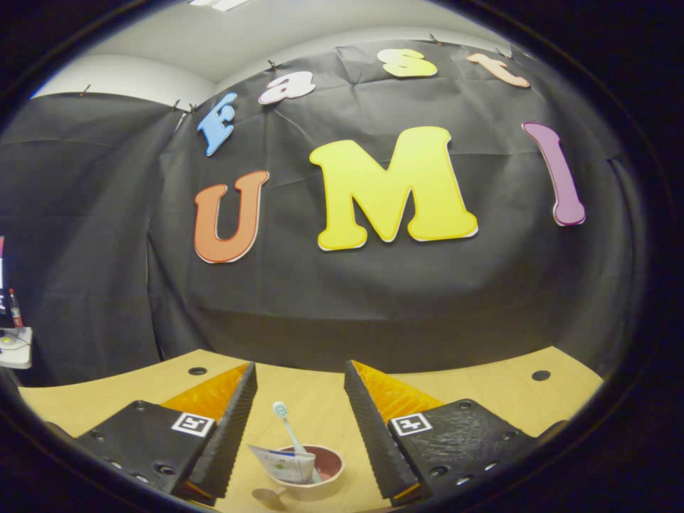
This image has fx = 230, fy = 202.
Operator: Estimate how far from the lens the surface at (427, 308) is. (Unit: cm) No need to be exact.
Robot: 45 cm
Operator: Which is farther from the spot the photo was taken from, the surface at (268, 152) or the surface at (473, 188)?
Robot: The surface at (268, 152)
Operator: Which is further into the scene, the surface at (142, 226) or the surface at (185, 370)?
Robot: The surface at (142, 226)
